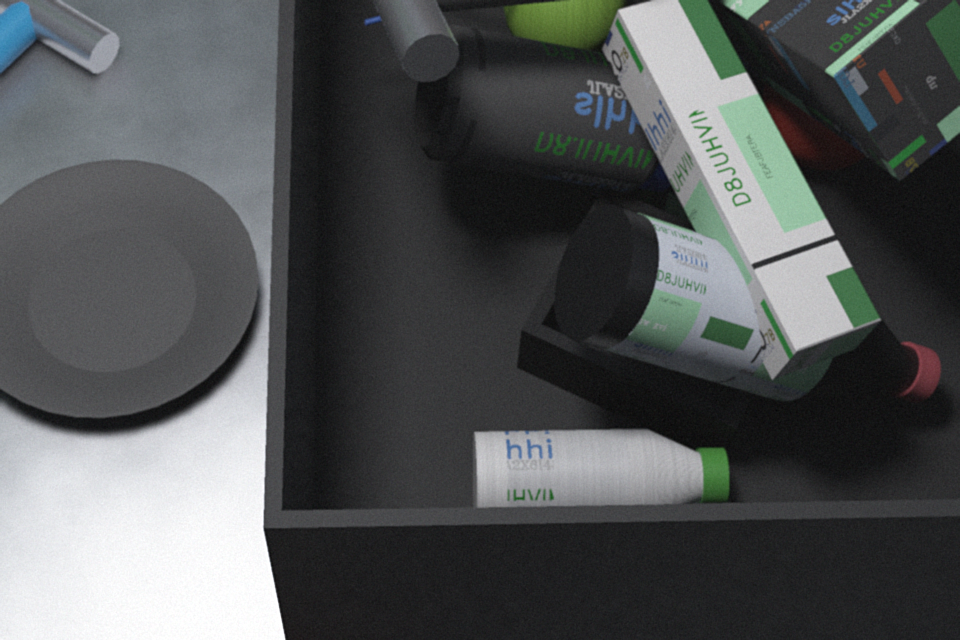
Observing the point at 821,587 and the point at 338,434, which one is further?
the point at 338,434

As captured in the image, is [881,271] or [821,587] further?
[881,271]

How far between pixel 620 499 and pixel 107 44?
0.421 m

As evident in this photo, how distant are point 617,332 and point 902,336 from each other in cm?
23.5

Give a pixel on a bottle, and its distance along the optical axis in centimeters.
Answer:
(593, 469), 84.3 centimeters

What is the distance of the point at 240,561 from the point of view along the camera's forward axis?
2.847 ft

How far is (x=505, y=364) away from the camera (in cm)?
92.7

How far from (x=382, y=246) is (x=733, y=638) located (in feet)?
1.037

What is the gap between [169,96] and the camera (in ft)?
3.318

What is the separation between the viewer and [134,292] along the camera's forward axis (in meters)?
0.939

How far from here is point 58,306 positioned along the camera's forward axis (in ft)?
3.061

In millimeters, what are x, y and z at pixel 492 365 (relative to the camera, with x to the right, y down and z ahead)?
(7, 25, 926)

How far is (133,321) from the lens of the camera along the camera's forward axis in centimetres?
93.0

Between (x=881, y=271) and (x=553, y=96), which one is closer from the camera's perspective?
(x=553, y=96)

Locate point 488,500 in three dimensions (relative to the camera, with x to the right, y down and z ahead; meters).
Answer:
(0.004, 0.090, 0.841)

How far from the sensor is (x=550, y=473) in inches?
33.13

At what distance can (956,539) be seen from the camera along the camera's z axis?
2.222 ft

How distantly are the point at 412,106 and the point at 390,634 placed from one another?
1.219 ft
